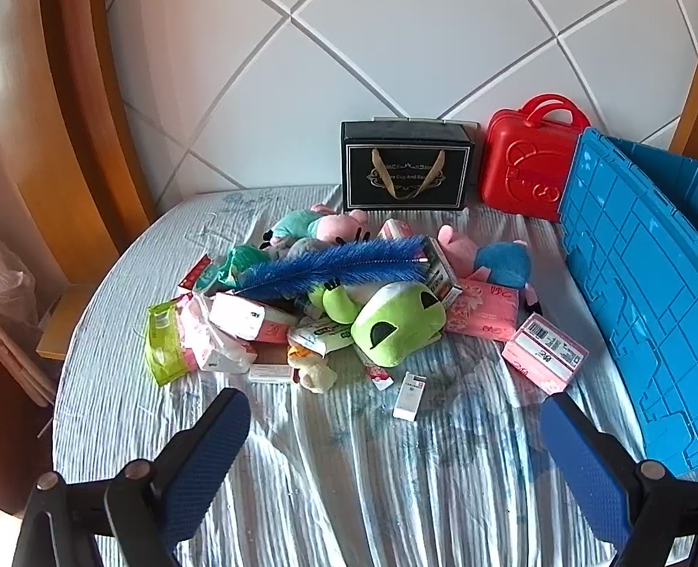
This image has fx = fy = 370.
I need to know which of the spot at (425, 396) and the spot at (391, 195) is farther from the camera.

spot at (391, 195)

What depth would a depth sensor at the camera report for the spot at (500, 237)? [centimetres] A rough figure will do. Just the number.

75

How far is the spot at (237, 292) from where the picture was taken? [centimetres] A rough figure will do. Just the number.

59

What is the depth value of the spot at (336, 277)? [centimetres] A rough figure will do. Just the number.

52

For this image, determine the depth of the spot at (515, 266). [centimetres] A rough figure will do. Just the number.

57

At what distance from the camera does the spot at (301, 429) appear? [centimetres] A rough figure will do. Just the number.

47

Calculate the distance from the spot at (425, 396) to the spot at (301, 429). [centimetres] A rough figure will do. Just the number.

18

